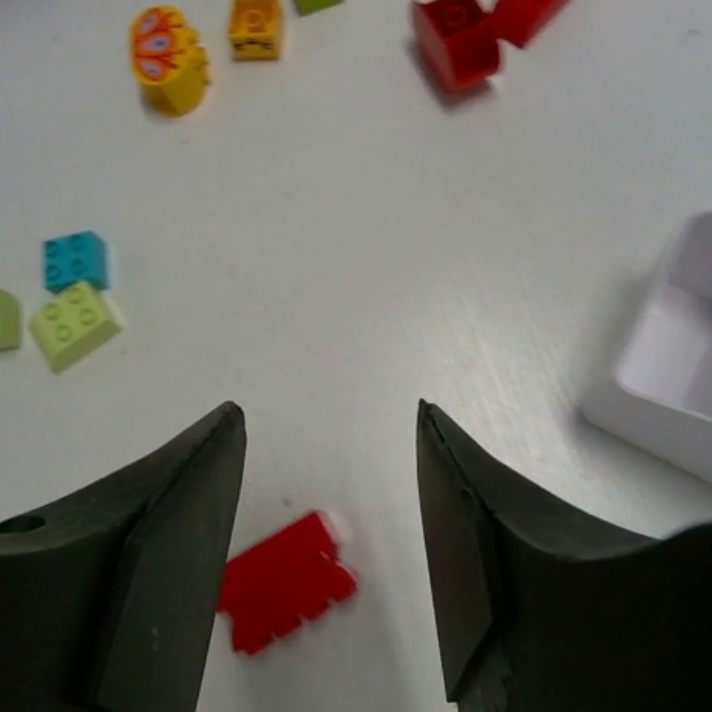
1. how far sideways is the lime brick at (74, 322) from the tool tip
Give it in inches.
Left by 6 in.
